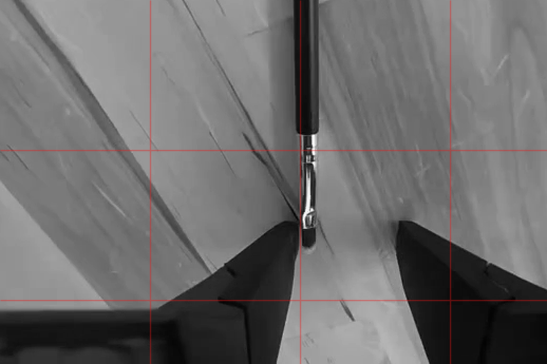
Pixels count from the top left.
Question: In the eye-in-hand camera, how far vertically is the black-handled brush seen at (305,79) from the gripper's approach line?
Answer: Nudge it 4.8 centimetres up.

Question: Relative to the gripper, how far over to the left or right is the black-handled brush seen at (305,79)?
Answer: Approximately 1.3 centimetres left.

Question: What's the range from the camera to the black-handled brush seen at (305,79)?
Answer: I'd say 7.8 centimetres.

